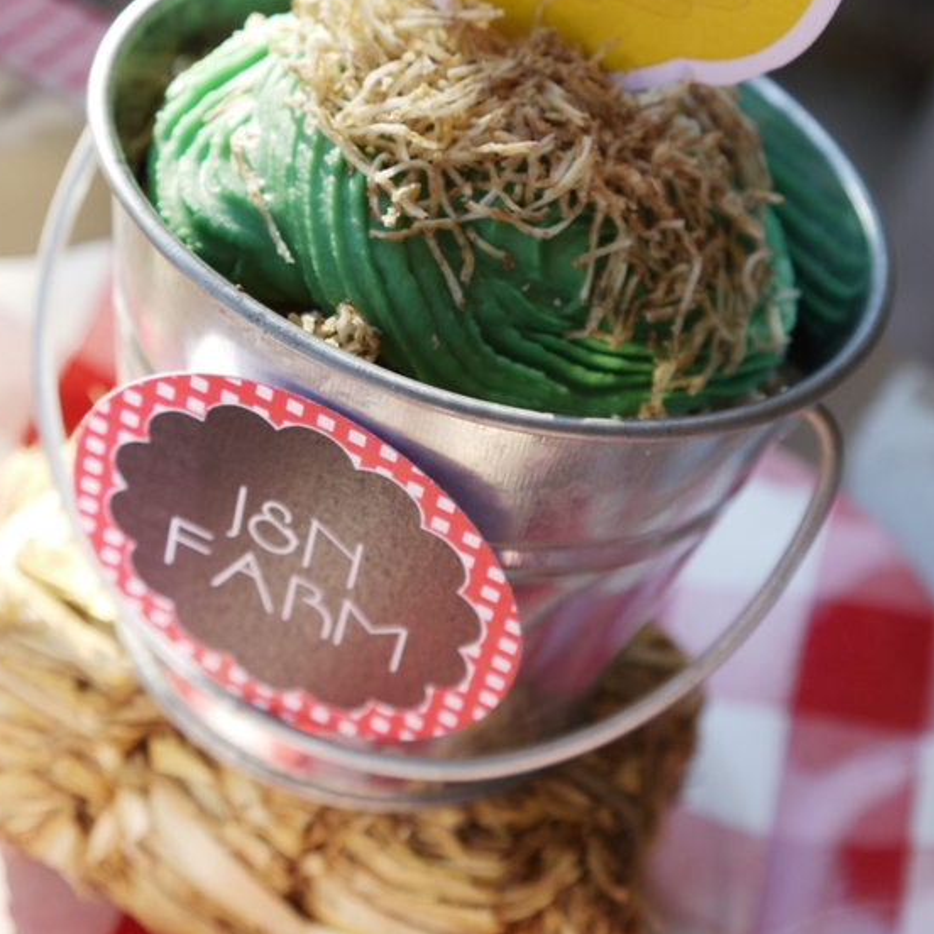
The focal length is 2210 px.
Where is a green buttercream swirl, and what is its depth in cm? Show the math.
Location: (401, 280)
Endpoints: (158, 137), (741, 396)
Apparent span = √((741 - 158)² + (396 - 137)²) = 638 px
Actual span ≈ 6.1 cm
Depth = focal length × actual span / apparent span = 2210 × 6.1 / 638 = 21.1 cm
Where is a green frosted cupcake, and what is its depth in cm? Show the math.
Location: (477, 205)
Endpoints: (168, 93), (792, 312)
Apparent span = √((792 - 168)² + (312 - 93)²) = 661 px
Actual span ≈ 6.4 cm
Depth = focal length × actual span / apparent span = 2210 × 6.4 / 661 = 21.4 cm
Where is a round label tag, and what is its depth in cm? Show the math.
Location: (293, 557)
Endpoints: (87, 418), (503, 696)
Apparent span = √((503 - 87)² + (696 - 418)²) = 500 px
Actual span ≈ 4.9 cm
Depth = focal length × actual span / apparent span = 2210 × 4.9 / 500 = 21.7 cm
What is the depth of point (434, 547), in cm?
20.8
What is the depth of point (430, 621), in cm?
21.5
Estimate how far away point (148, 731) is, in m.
0.250
